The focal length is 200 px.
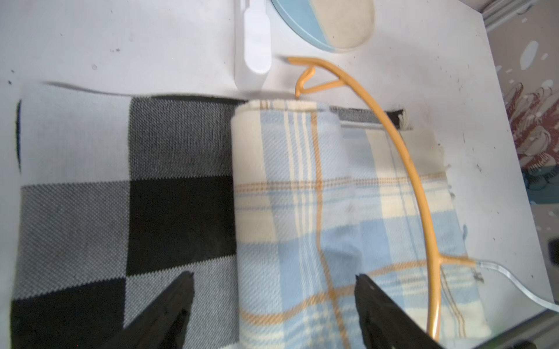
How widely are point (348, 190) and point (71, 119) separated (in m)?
0.26

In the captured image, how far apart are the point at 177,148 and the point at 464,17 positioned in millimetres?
762

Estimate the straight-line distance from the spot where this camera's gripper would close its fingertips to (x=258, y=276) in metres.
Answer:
0.07

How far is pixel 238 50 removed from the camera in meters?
0.22

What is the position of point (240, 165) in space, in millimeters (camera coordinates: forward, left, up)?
(176, 32, 4)

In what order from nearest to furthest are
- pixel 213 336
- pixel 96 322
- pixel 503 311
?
pixel 96 322
pixel 213 336
pixel 503 311

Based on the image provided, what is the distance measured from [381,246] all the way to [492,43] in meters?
0.77

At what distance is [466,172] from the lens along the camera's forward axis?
0.39 m

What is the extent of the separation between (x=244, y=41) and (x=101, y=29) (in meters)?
0.14

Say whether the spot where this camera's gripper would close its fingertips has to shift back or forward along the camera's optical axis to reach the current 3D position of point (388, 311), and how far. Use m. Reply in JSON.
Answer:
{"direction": "back", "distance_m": 0.026}

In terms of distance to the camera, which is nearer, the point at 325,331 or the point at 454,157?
the point at 325,331

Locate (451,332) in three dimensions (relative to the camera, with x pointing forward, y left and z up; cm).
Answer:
(22.5, -20.2, -17.5)

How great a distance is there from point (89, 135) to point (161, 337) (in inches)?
7.04

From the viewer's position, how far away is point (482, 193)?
1.298ft

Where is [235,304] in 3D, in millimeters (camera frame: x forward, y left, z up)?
(189, 39, -121)

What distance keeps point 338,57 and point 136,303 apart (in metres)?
0.37

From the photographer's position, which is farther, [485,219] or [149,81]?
[485,219]

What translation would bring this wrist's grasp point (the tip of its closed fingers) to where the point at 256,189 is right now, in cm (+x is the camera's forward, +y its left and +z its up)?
(7.4, 1.7, 3.5)

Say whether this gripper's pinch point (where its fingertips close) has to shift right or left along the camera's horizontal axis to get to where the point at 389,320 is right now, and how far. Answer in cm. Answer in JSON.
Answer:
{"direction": "right", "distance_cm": 3.9}

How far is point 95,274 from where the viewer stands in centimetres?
15.5

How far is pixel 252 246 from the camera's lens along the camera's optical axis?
16.4 centimetres

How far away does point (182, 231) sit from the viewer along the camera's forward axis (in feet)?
0.59

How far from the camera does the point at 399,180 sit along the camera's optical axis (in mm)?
256

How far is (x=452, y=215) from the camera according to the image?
25.2 cm

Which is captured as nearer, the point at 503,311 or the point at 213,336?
the point at 213,336

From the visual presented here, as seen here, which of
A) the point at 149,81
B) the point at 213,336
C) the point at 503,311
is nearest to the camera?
the point at 213,336

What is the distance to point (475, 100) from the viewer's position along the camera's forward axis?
45.2 cm
